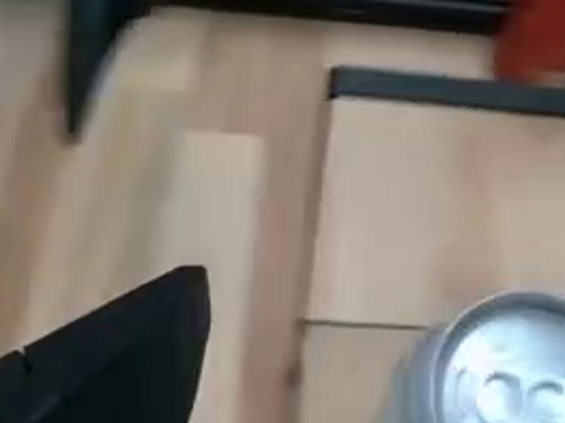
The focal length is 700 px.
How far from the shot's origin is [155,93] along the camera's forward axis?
0.417 meters

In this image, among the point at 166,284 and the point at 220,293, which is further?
the point at 220,293

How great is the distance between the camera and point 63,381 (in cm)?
7.2

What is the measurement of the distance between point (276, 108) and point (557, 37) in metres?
0.169

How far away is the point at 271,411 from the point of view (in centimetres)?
31.1

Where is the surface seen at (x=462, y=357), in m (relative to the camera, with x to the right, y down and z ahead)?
(0.040, 0.032, 0.152)

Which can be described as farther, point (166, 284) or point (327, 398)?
point (327, 398)

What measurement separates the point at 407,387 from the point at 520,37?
0.305 meters

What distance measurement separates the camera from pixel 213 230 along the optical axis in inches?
14.35

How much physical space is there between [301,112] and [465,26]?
0.446 ft

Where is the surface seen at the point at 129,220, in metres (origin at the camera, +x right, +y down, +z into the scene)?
(-0.076, 0.004, 0.366)

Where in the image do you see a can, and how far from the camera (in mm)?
(533, 415), 144 mm

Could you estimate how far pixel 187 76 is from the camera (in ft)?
1.399

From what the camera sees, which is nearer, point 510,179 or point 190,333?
point 190,333

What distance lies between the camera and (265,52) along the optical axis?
442 mm

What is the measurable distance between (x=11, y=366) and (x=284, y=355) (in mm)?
257

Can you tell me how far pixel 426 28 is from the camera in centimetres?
46.1

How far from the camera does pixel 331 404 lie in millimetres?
266
